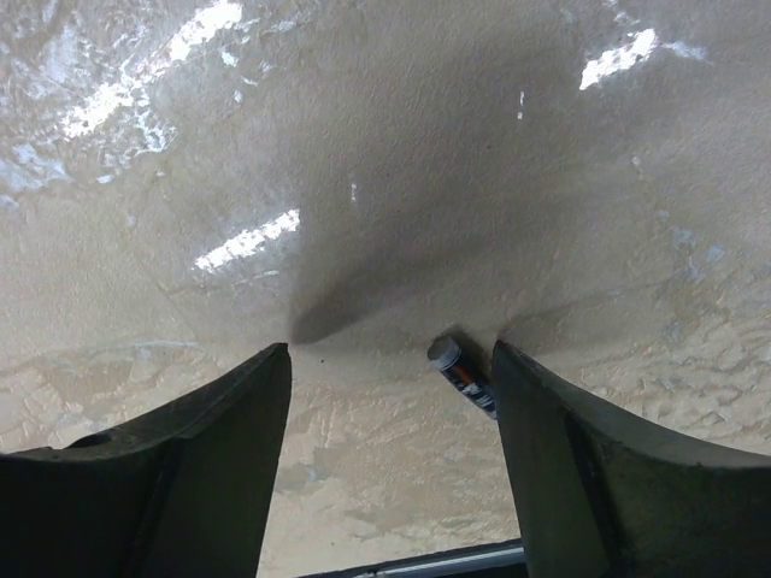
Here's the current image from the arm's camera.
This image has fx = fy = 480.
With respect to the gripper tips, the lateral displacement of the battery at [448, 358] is 18mm right.
